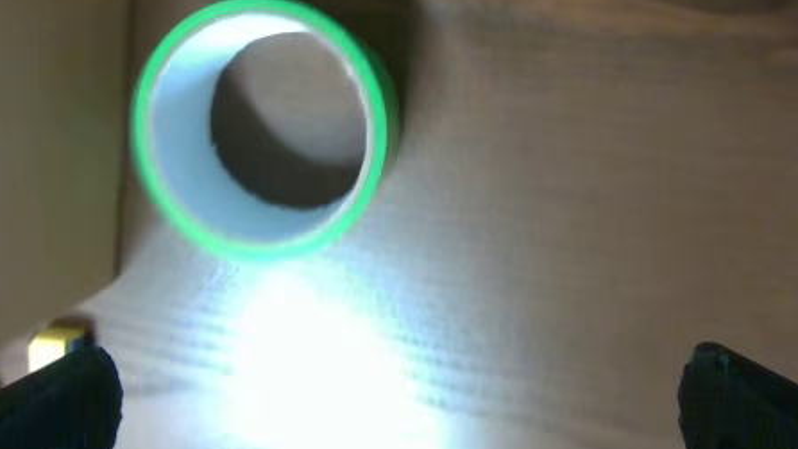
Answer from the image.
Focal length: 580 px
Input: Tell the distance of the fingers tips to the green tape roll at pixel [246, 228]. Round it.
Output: About 0.13m
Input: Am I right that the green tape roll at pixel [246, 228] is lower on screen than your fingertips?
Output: No
